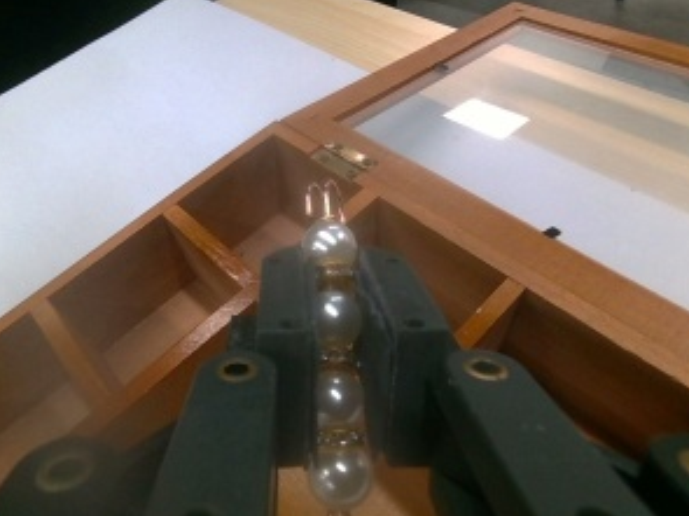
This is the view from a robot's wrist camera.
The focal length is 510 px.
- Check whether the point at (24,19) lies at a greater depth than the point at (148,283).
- Yes.
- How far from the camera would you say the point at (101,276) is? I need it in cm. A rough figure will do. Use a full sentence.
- Looking through the camera, the point at (101,276) is about 20 cm away.
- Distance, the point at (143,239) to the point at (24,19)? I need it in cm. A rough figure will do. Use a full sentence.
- The point at (143,239) and the point at (24,19) sit about 41 cm from each other.
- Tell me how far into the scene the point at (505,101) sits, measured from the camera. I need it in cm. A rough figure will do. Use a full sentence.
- The picture puts the point at (505,101) at a depth of 28 cm.
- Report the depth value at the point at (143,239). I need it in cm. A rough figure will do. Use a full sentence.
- Measured from the camera, the point at (143,239) is 20 cm away.
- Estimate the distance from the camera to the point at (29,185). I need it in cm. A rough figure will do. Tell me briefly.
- The point at (29,185) sits 30 cm from the camera.
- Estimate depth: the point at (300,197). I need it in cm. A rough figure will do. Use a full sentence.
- The point at (300,197) appears at a camera distance of 25 cm.
